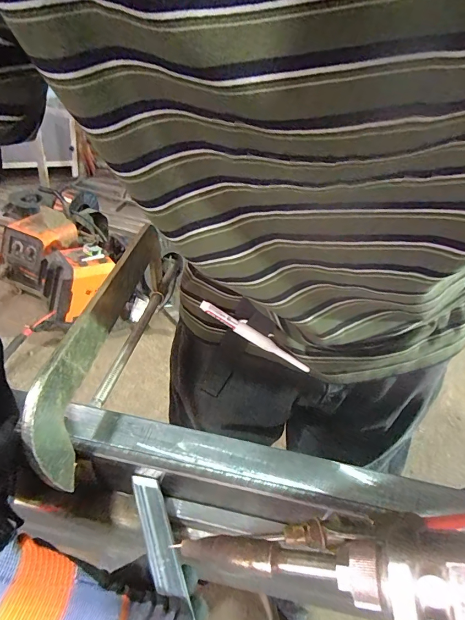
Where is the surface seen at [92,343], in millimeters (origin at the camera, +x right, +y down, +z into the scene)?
(-113, 28, 292)

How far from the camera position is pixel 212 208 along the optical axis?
26.5 centimetres

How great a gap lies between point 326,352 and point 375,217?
0.198 m

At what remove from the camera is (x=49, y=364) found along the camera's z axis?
0.764 feet

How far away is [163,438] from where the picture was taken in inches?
11.97

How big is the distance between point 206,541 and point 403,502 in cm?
18.9

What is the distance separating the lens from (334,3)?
0.177m

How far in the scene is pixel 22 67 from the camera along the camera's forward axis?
0.713 ft

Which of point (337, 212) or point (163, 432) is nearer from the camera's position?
point (337, 212)

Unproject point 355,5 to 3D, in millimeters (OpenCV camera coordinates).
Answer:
(51, -127, 178)

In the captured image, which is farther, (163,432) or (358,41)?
(163,432)

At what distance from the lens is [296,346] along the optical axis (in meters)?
0.444

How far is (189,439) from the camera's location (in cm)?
30.8

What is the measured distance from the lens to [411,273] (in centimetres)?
29.5

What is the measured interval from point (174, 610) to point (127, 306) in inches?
56.84

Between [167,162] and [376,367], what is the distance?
0.336 m

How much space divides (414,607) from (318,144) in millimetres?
218

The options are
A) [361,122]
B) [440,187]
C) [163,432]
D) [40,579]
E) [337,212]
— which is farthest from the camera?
[163,432]

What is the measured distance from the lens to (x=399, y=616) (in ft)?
0.464

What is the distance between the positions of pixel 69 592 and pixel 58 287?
1.365m

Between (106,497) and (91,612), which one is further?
(106,497)

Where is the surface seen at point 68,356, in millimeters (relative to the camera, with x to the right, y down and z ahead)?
(-115, 33, 251)

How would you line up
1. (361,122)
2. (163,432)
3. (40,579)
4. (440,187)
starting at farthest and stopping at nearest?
(163,432) > (440,187) > (361,122) > (40,579)
